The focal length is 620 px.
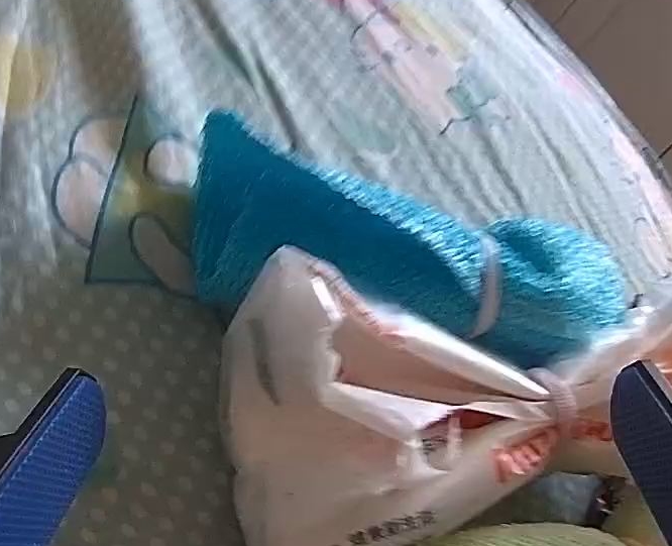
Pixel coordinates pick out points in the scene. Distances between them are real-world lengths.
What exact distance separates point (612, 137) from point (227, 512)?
0.32m

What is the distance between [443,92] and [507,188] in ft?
0.19

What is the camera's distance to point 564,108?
13.32 inches

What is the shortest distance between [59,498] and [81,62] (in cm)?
15.7

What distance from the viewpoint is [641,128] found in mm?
1358

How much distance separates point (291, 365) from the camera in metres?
0.13

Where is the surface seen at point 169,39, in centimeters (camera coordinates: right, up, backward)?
(-6.5, 8.8, -22.1)

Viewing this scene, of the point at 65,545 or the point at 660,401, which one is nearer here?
the point at 660,401

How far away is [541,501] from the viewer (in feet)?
0.61

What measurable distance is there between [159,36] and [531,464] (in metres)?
0.20

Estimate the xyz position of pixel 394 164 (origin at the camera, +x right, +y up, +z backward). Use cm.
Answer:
(2.3, 4.3, -24.5)

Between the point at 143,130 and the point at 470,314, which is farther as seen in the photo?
the point at 143,130

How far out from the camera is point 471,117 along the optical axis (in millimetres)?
286

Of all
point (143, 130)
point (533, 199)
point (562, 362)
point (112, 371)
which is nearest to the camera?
point (112, 371)

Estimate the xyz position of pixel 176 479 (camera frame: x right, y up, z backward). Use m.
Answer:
(-0.039, -0.051, -0.142)

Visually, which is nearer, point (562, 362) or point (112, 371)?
point (112, 371)

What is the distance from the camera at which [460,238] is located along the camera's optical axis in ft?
0.55

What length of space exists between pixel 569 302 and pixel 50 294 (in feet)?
0.47

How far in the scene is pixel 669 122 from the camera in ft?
4.29

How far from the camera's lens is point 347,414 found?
12.6 cm

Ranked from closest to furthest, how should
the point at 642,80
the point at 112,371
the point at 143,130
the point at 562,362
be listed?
the point at 112,371, the point at 562,362, the point at 143,130, the point at 642,80

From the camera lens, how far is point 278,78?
0.790 feet
